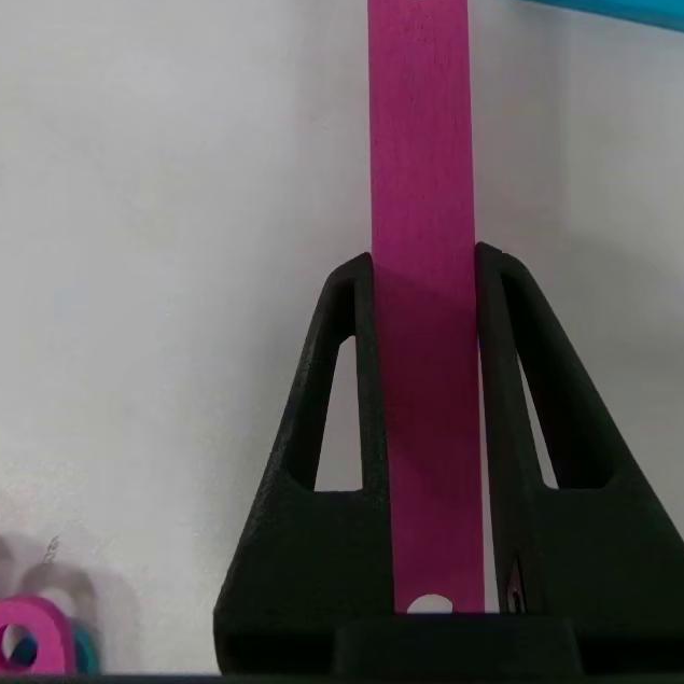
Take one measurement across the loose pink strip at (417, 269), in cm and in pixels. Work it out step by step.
Actual span ~ 1.8 cm
Edges: (373, 271), (475, 268)
Span in pixels = sqrt((475 - 373)**2 + (271 - 268)**2) = 102 px
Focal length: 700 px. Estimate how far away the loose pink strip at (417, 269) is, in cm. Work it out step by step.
Distance from the camera = focal length * actual span / span in pixels = 700 * 1.8 / 102 = 12.4 cm
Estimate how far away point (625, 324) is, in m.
0.141
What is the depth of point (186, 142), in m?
0.155
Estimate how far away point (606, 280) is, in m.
0.142
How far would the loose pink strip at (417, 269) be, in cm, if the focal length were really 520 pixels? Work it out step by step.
Distance from the camera = focal length * actual span / span in pixels = 520 * 1.8 / 102 = 9.2 cm
